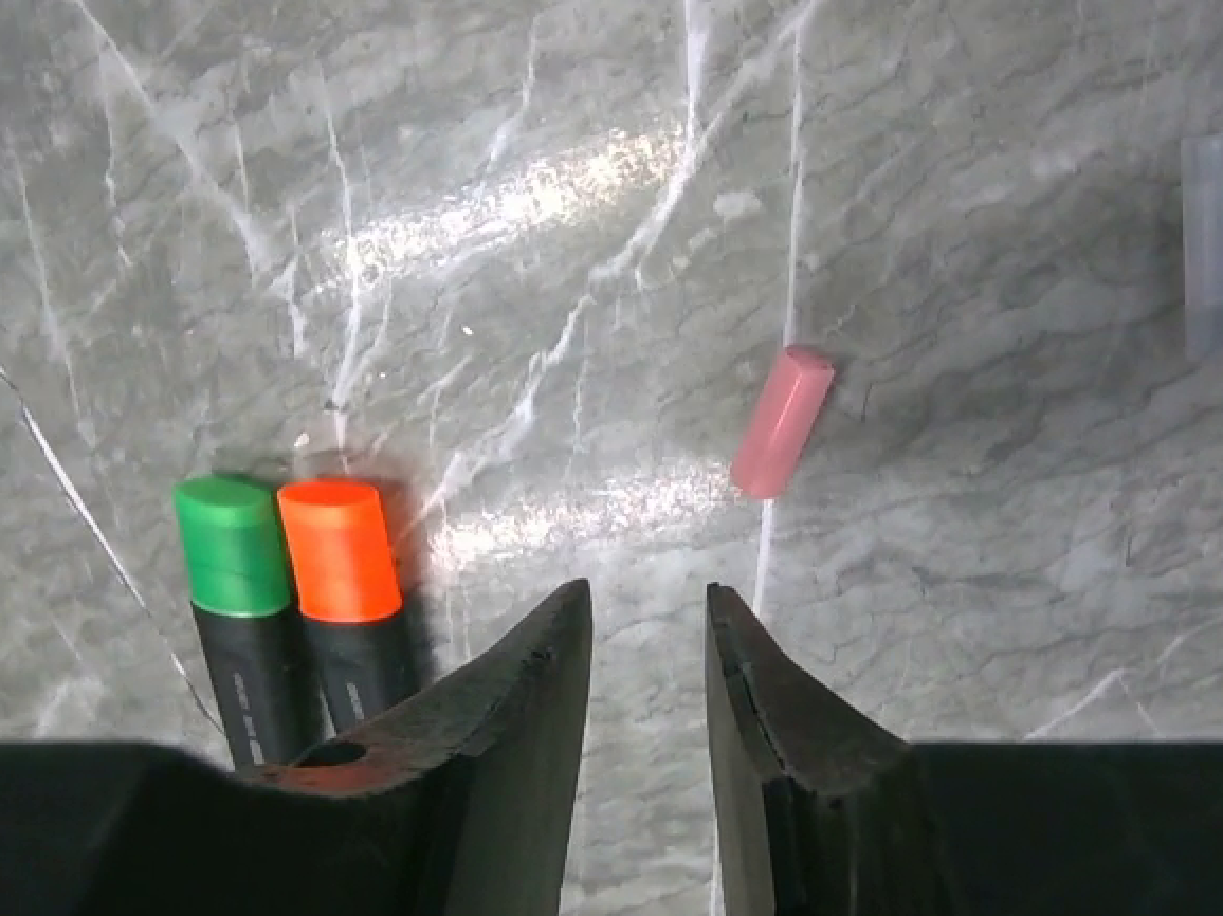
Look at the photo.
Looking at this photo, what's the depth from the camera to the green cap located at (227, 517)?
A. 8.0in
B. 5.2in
A.
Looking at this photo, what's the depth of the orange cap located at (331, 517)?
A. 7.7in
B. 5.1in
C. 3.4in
A.
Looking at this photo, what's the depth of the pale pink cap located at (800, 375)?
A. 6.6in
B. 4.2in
A.
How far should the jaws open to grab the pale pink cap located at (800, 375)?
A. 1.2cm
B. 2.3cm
A.
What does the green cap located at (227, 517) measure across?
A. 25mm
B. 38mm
A.
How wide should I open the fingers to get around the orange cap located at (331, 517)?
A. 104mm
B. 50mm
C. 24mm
C.
